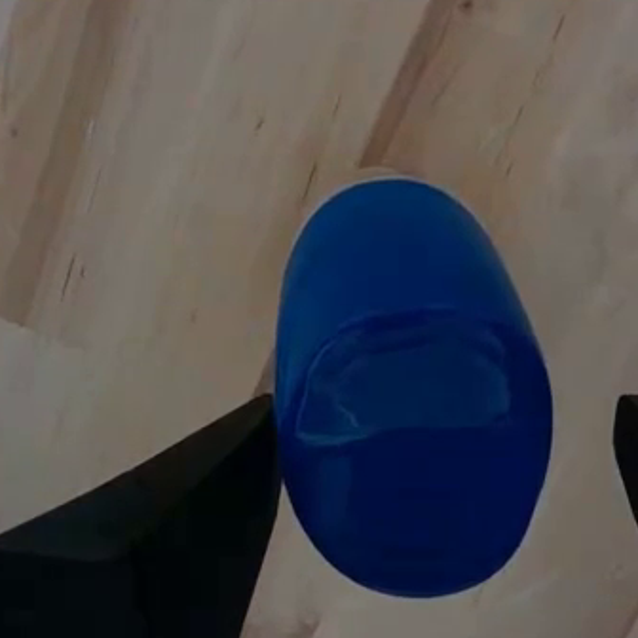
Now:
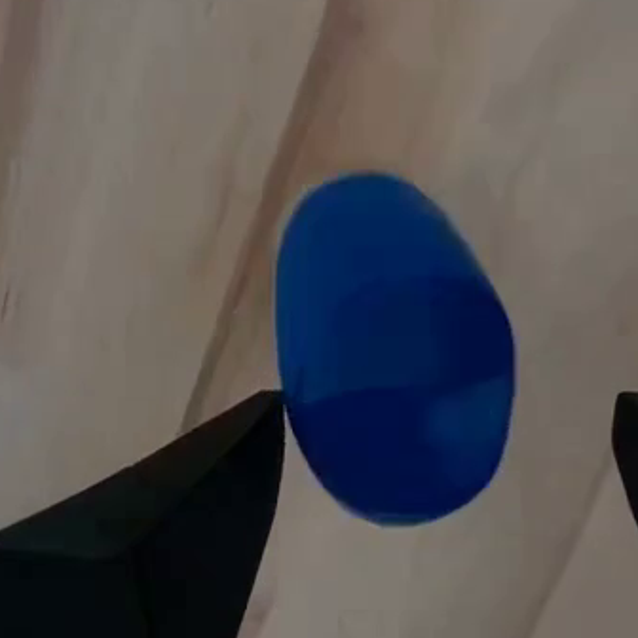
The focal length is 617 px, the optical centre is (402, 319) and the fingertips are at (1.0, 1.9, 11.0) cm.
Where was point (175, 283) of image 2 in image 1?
[246, 270]
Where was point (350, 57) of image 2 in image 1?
[461, 31]
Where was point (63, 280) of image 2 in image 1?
[130, 256]
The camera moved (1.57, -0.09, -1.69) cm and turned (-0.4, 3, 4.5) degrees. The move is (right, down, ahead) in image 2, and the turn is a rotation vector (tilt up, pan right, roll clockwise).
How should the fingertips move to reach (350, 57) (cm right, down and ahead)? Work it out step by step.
Same point in image 1: (461, 31)
Lens distortion: small
Without the rotation = (461, 31) rotated by (0.4, -3, -4.5) degrees = (406, 24)
Disparity in x = 406 − 350 = 56 px
Pixels from centre = 406 − 402 = 4 px
Depth = (focal length × move right − pixels from centre × move ahead) / disparity = (617 × 1.57 − 4 × (-1.69)) / 56 = (968.69 − (-6.76)) / 56 = 975.45 / 56 = 17.4 cm
Right of the camera = (x − centre x) × depth / focal length = (350 − 402) × 17.4 / 617 = -1.5 cm
Down from the camera = (y − centre y) × depth / focal length = (57 − 319) × 17.4 / 617 = -7.4 cm
From the fingertips = (right, down, depth) − fingertips = (-1.5, -7.4, 17.4) − (1.0, 1.9, 11.0) = (-2.5, -9.3, 6.4) cm
Between the fingers? no
